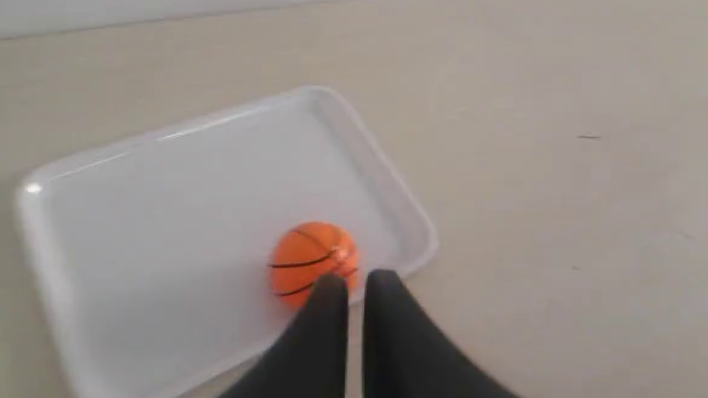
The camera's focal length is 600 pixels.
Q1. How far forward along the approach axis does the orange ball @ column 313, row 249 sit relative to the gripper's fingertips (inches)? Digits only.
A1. 9.4

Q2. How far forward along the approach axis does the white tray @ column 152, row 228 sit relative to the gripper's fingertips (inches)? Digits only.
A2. 11.4

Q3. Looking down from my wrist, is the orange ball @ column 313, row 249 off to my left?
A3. Yes.

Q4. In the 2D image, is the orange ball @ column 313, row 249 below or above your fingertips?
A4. Above.

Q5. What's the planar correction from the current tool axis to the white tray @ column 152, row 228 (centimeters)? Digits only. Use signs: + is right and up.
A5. -14.7, -10.9

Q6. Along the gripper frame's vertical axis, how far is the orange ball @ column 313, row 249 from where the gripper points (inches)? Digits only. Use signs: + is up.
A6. -4.0

